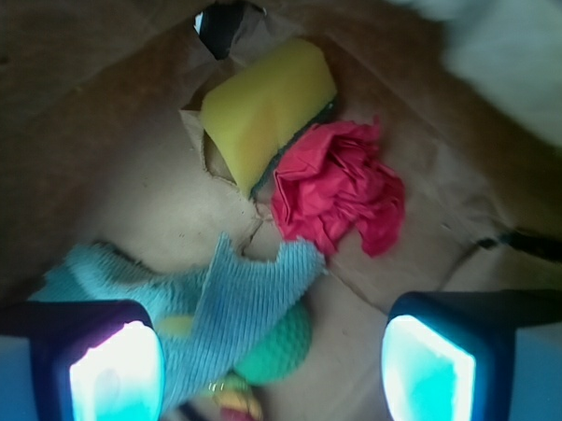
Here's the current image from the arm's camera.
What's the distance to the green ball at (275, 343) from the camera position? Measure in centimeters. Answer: around 11.5 cm
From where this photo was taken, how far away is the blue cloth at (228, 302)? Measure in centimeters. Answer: around 11.4 cm
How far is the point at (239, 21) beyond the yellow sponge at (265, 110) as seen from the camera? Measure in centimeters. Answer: around 2.3 cm
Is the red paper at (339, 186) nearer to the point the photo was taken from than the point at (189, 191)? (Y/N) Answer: Y
